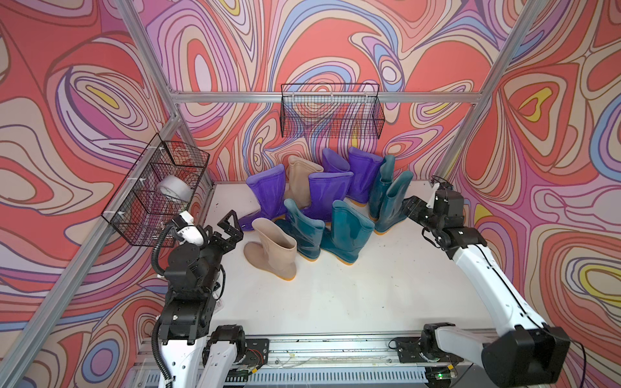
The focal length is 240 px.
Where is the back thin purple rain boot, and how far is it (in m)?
(332, 161), 0.982 m
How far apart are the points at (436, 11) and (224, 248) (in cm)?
93.9
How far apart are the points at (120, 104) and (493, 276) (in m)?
1.038
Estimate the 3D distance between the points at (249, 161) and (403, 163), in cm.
76.3
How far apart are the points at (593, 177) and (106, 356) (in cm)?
132.1
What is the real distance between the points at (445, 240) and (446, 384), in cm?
48.2
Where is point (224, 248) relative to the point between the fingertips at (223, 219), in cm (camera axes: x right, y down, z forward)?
3.1, 6.7, -7.1
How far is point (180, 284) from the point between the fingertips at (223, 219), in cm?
23.1
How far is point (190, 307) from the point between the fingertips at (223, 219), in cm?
25.0
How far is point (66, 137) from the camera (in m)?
0.537
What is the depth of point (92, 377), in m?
0.592
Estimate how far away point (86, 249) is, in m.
0.569
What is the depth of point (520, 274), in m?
0.763
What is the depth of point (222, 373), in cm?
57.2
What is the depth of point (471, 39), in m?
0.792
